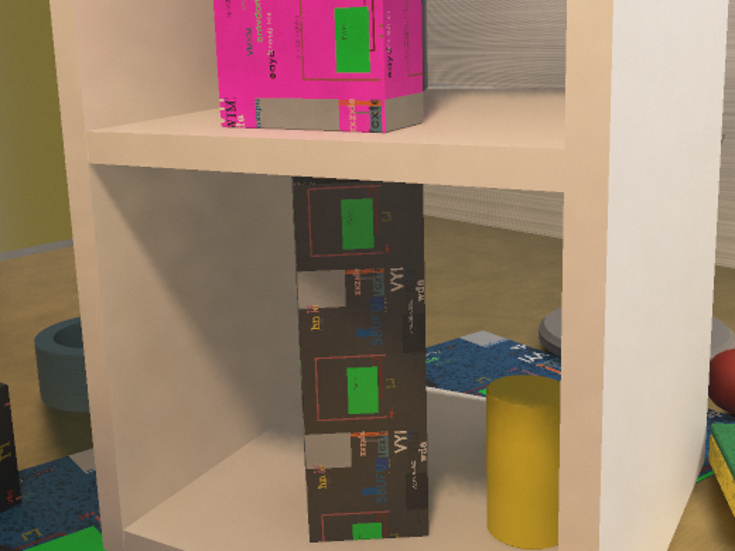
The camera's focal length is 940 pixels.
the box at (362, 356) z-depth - 49.7 cm.
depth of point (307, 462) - 51.0 cm.
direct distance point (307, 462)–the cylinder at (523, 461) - 11.4 cm.
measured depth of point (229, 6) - 44.9 cm.
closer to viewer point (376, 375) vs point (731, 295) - Point (376, 375).
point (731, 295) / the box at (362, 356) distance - 62.4 cm.
